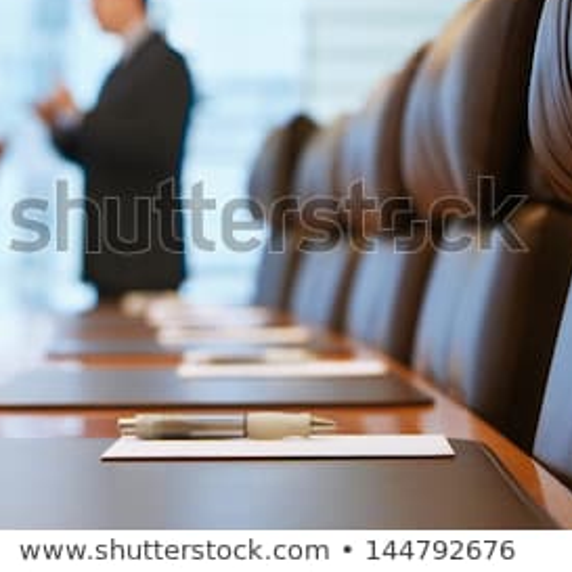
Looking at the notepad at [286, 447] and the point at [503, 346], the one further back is the point at [503, 346].
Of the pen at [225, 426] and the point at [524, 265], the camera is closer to the pen at [225, 426].
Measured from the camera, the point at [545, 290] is 5.9 ft away.
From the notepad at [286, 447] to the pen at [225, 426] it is 0.2 ft.
